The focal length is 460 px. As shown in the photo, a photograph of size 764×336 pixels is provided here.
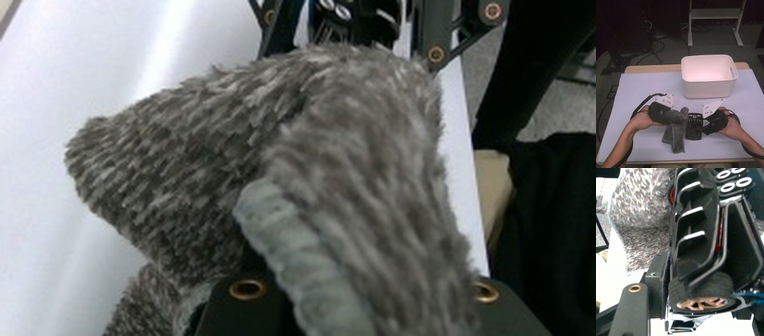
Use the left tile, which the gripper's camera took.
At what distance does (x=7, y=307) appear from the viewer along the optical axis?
0.659 feet

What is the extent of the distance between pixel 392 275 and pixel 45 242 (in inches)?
8.15

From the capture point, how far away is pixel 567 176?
1.189ft

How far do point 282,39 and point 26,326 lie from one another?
0.17 m

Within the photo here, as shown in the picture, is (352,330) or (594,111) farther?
(594,111)

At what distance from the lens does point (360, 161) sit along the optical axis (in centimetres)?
7.0

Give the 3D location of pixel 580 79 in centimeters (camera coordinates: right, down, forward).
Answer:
(78.6, -24.7, 128.7)

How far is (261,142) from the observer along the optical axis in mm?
96

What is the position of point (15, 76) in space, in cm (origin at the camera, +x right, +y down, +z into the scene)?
(-16.4, -5.3, 26.5)

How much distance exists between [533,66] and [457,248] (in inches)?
18.23

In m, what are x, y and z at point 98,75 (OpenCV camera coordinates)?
(-0.119, -0.055, 0.274)

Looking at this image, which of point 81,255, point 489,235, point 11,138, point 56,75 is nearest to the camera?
point 81,255

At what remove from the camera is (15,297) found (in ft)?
0.67

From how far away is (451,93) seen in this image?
0.995 ft

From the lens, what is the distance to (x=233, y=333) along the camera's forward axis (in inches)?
2.72

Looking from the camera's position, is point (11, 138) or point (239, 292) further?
point (11, 138)

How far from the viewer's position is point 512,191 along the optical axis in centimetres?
38.6

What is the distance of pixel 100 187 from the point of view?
11.8cm

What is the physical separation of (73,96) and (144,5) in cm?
8.5

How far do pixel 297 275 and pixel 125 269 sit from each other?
174mm

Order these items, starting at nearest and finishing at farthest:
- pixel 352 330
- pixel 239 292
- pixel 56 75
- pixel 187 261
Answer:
1. pixel 352 330
2. pixel 239 292
3. pixel 187 261
4. pixel 56 75

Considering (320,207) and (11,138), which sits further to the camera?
(11,138)

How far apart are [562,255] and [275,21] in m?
0.27
